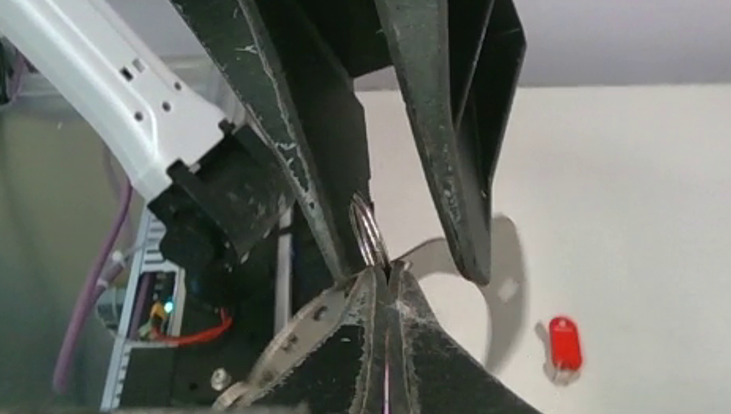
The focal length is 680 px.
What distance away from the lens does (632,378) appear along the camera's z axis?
1.630 feet

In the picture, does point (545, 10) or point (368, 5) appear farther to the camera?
point (545, 10)

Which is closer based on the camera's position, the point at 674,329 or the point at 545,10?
the point at 674,329

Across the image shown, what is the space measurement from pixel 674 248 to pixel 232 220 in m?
0.38

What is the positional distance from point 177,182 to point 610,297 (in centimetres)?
34.9

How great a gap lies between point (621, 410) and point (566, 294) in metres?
0.10

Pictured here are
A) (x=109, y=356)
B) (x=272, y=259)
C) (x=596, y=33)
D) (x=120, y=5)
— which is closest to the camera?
(x=109, y=356)

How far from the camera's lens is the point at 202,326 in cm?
51.8

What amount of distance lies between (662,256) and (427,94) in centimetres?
49.3

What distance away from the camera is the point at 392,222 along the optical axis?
601mm

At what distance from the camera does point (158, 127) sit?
42.3 centimetres

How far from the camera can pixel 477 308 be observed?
539 millimetres

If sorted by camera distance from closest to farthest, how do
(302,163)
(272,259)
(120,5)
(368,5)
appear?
(302,163)
(368,5)
(272,259)
(120,5)

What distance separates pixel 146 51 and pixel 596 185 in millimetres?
412

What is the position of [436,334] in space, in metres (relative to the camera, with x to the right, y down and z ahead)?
(0.011, 0.020, 0.106)

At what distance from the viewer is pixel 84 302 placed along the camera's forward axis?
53.0 centimetres

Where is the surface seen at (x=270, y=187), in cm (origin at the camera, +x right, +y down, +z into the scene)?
(-6.3, -1.3, 46.0)

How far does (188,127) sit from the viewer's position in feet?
1.43

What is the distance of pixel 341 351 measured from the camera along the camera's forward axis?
98 millimetres

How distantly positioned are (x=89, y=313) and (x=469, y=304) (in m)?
0.30

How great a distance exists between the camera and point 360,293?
0.13 meters

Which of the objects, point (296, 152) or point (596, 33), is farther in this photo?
point (596, 33)

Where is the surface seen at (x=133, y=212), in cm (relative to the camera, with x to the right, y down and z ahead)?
(-20.3, 0.5, 60.6)
